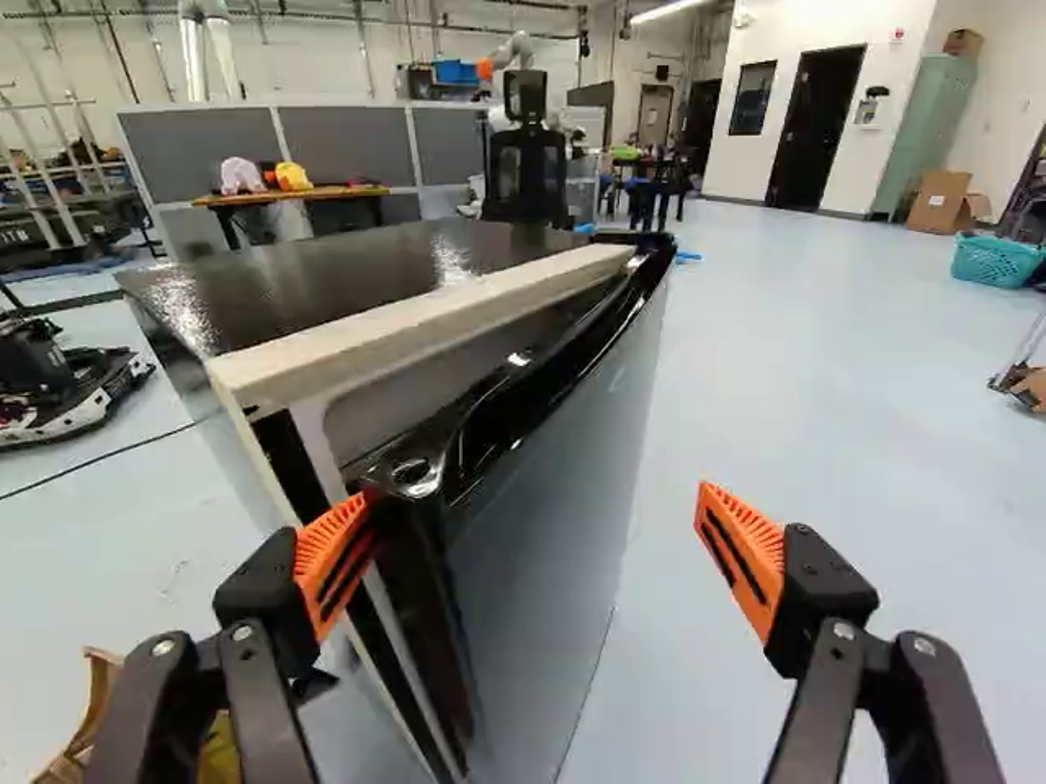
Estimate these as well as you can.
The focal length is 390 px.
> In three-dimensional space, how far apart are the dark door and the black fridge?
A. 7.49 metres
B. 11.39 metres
A
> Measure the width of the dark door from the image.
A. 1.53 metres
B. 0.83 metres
B
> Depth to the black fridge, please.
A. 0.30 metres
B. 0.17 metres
A
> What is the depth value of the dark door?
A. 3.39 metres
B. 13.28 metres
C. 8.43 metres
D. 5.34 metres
D
